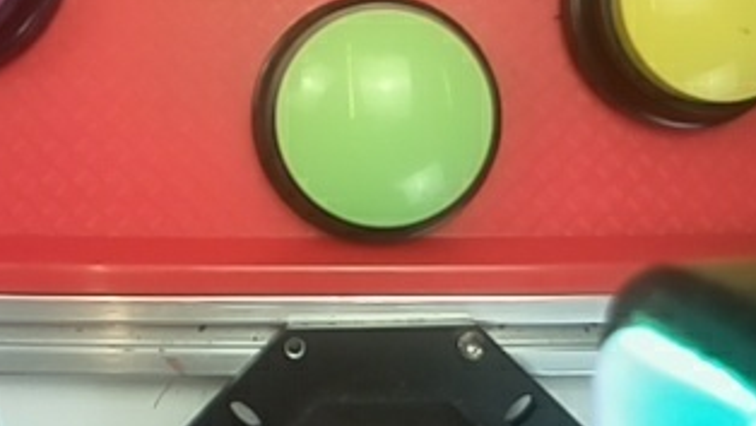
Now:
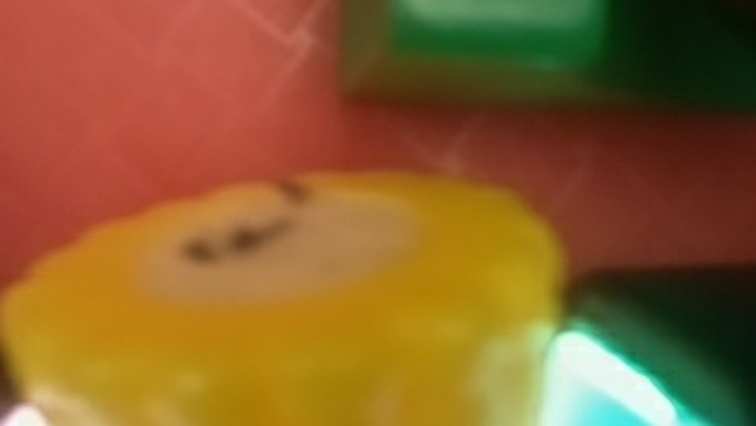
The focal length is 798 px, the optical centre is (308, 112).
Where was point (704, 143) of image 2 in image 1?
out of view
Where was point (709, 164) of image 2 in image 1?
out of view
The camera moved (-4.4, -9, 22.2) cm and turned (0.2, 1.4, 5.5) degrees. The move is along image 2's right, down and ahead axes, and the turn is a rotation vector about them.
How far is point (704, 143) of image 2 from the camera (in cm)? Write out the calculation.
Match in image 1: out of view, so can't triangulate
Estimated depth: about 6.7 cm
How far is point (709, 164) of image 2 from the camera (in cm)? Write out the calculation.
Match in image 1: out of view, so can't triangulate
Estimated depth: about 6.7 cm
